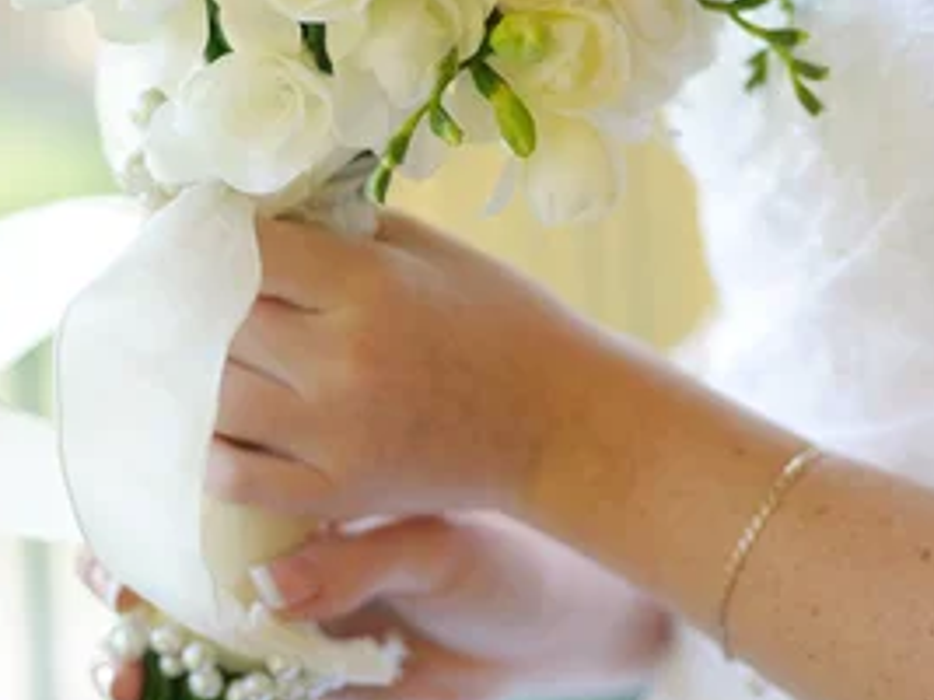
- Estimate depth: the white ribbon wrap at x=113, y=407. Give it in inches. Number only.
= 31.3
